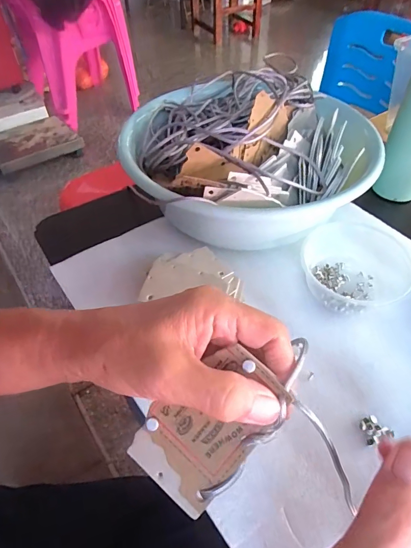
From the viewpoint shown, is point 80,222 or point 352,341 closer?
point 352,341

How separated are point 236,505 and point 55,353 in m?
0.178

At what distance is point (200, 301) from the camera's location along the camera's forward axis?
200 mm

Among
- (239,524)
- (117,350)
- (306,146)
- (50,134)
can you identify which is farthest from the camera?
(50,134)

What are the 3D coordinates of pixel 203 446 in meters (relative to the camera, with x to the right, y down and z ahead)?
(-0.001, 0.092, 0.196)

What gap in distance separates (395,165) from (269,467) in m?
0.417

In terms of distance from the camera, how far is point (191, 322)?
195 mm

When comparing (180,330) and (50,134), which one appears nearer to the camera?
(180,330)

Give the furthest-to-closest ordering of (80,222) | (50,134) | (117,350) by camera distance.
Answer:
1. (50,134)
2. (80,222)
3. (117,350)

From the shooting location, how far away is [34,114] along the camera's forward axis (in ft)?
6.653

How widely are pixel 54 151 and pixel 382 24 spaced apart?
1523 millimetres

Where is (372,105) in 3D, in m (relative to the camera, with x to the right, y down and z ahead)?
(0.475, -0.474, 1.041)

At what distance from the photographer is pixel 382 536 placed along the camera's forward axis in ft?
0.477

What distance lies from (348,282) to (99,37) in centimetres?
214.0

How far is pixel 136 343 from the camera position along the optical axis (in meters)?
0.189

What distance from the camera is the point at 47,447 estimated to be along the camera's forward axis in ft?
3.589

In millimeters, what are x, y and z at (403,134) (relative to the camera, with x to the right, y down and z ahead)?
(254, -178, 469)

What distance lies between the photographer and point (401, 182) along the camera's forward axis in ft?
1.650

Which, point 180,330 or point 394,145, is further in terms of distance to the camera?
point 394,145

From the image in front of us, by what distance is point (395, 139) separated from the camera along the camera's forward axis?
0.477 m

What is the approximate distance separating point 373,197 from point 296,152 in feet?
0.591

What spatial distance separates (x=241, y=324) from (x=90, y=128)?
2.214 m

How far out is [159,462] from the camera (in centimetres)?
20.0
